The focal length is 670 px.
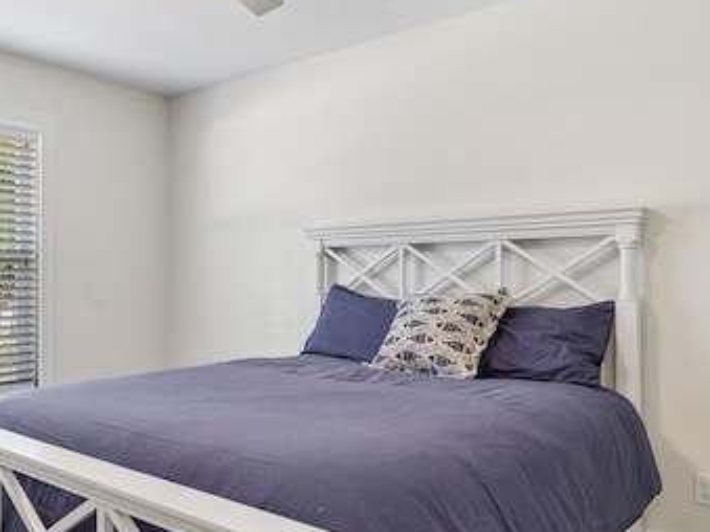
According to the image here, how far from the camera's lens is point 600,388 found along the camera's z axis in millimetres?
2668

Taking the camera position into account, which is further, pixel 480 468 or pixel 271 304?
pixel 271 304

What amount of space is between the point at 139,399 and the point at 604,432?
4.86ft

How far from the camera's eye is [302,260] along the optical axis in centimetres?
384

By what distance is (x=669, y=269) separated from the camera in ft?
9.34

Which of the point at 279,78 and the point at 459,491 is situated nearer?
the point at 459,491

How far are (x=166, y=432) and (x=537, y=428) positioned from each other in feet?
3.35

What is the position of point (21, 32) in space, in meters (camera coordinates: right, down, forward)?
(-1.67, -1.18, 3.15)

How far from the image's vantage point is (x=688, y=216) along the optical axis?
111 inches

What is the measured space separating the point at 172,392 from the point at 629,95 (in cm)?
217

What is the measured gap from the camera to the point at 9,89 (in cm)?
345

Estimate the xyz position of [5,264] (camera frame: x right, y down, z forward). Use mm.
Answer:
(-1970, -10, 3484)

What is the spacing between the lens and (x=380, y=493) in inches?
50.7

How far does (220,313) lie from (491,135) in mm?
1930

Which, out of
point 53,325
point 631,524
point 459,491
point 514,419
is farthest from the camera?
point 53,325

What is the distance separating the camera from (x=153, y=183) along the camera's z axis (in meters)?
4.36

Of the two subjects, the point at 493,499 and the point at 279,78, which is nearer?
the point at 493,499

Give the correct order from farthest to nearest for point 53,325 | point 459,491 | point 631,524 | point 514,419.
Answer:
1. point 53,325
2. point 631,524
3. point 514,419
4. point 459,491

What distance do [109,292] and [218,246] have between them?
755 mm

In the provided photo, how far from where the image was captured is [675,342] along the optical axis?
9.29 feet

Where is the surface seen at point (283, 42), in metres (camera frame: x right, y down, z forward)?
(-0.39, -1.17, 3.55)

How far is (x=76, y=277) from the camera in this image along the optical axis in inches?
150

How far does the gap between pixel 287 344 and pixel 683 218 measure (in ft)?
6.56
